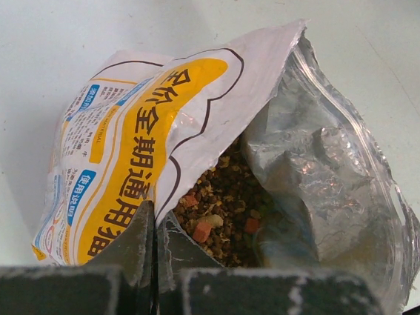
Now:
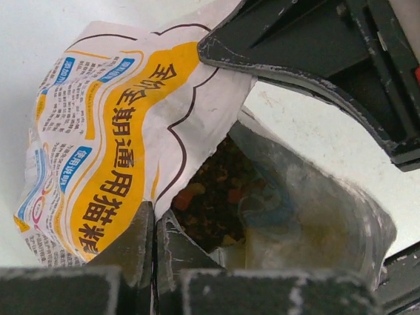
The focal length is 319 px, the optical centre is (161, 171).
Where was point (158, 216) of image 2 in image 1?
on the gripper
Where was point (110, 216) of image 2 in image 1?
hidden
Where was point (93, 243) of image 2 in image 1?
hidden
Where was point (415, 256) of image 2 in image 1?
out of view
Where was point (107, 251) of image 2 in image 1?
on the gripper
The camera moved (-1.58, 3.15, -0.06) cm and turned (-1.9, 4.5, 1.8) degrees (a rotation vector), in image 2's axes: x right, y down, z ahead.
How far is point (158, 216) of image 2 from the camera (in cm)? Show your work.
Same point in image 1: it moves with the camera, so can't triangulate
Depth ≈ 12.3 cm
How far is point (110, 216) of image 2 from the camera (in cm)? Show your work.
Same point in image 1: hidden, so can't triangulate
Depth ≈ 15.6 cm
